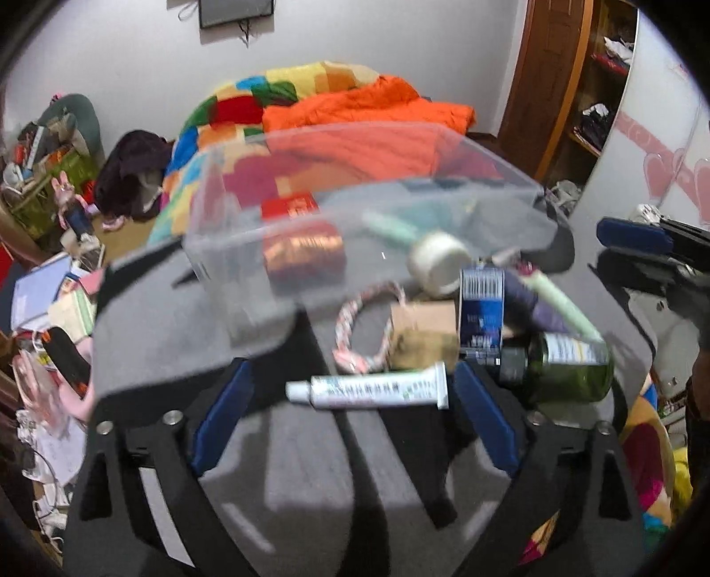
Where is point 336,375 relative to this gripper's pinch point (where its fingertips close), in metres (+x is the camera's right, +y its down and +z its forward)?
(-0.010, 0.016, 0.020)

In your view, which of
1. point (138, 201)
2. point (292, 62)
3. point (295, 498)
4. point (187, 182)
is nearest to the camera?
point (295, 498)

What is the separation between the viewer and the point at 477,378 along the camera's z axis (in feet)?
0.30

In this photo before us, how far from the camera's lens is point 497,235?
0.668 feet

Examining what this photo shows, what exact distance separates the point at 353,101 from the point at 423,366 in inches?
23.94

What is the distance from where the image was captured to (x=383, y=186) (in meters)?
0.30

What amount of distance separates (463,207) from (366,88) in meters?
0.58

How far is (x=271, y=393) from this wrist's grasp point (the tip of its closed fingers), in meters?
0.05

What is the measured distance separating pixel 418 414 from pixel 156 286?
0.22 m

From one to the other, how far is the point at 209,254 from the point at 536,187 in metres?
0.24

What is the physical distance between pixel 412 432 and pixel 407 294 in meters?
0.10

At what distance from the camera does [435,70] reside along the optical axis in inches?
57.31

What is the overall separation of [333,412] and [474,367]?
78 millimetres

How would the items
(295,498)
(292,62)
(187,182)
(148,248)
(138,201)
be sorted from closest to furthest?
(295,498)
(148,248)
(187,182)
(138,201)
(292,62)

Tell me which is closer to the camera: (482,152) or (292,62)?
(482,152)

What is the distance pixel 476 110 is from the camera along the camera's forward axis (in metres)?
1.83

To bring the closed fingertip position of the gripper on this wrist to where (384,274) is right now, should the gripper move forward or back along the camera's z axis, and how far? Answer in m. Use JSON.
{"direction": "forward", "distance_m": 0.057}

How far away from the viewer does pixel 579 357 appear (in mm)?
106

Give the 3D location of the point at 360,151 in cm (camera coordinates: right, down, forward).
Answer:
(0.6, -14.5, 26.7)

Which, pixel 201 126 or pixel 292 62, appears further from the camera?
pixel 292 62

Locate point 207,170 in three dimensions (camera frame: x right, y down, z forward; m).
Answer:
(-0.107, -0.085, 0.165)

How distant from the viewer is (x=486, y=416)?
76mm

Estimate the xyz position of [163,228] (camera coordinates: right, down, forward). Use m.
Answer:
(-0.337, -0.102, 0.387)

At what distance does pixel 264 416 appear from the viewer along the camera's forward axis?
0.13m

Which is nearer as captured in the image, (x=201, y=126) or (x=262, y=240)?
(x=262, y=240)

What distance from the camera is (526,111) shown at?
1.57m

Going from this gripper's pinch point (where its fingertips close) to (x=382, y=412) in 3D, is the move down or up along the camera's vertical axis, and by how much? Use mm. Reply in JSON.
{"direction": "down", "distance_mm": 33}
